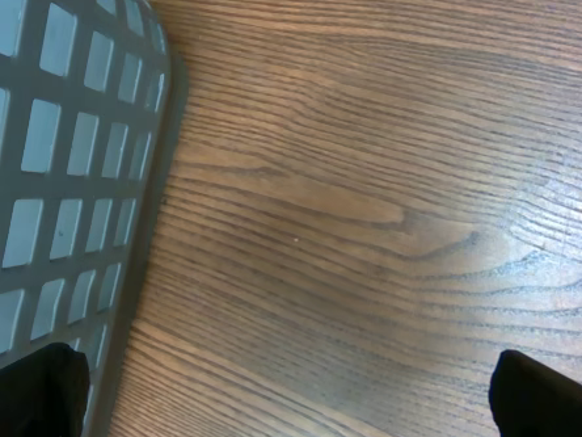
Relative to the camera, the spot at pixel [129, 307] sits at a depth of 0.269 meters.
The estimated distance from the spot at pixel [129, 307] to the spot at pixel [203, 189] is 0.089 meters.
From the viewpoint of this photo, the spot at pixel [279, 311] is 0.255 meters away.
The range from the camera to the spot at pixel [203, 189] is 0.268 meters.
